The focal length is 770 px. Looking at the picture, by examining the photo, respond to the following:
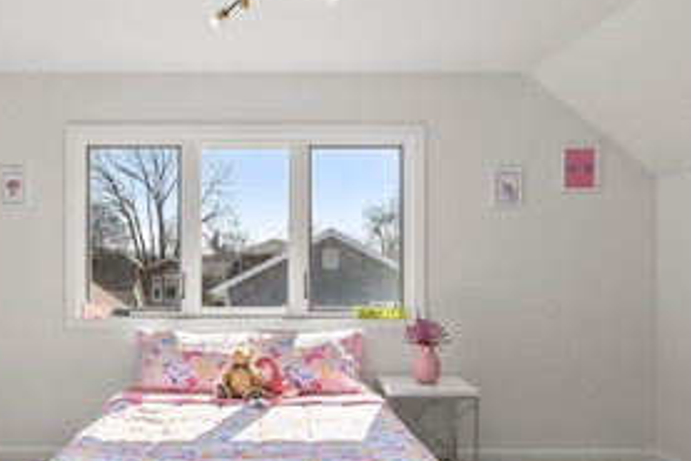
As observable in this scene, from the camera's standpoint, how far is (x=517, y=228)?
487 cm

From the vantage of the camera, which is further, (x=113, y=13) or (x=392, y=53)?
(x=392, y=53)

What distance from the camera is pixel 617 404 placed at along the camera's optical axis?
4.88 metres

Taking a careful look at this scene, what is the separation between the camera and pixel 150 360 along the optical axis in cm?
417

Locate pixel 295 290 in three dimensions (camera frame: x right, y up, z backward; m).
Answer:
(-0.33, -0.38, -4.84)

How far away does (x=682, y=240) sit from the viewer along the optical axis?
472 cm

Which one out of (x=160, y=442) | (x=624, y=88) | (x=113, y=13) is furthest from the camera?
(x=624, y=88)

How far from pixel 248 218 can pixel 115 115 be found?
1031 mm

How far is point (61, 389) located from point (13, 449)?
47cm

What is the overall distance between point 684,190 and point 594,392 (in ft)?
4.20

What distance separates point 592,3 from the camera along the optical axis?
3691 millimetres

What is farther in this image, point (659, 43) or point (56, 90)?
point (56, 90)

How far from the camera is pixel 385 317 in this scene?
4.80 metres

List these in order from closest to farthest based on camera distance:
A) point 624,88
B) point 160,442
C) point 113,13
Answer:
point 160,442, point 113,13, point 624,88

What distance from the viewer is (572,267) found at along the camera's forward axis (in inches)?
192

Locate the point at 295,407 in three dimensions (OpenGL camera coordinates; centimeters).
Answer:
(-26, -88, -377)

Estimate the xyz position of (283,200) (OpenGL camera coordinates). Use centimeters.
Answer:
(-41, 18, -488)

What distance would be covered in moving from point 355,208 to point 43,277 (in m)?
1.98

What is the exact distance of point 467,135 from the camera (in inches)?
192

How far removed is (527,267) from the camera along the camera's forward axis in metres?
4.86

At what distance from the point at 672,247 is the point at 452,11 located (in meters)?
2.08

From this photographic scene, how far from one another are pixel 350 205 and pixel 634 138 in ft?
5.44

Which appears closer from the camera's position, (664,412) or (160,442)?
(160,442)
